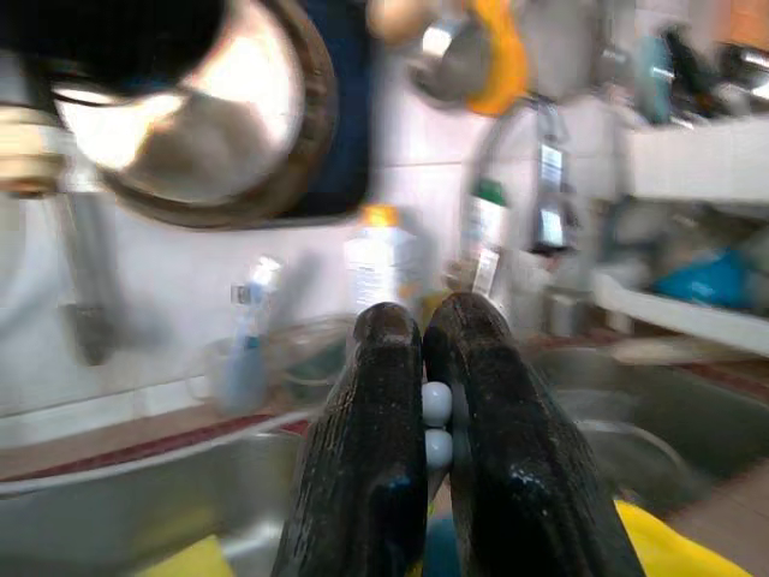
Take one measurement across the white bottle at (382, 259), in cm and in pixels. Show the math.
Physical size ≈ 9.6 cm
Edges: (345, 259), (421, 259)
Size in pixels = 421 - 345 = 76 px
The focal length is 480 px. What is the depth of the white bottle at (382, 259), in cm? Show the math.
Depth = focal length * physical size / size in pixels = 480 * 9.6 / 76 = 60.6 cm
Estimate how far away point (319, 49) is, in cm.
51.7
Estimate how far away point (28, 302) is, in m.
0.500
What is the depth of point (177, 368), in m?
0.583
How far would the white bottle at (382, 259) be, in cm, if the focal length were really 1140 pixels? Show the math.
Depth = focal length * physical size / size in pixels = 1140 * 9.6 / 76 = 144.0 cm
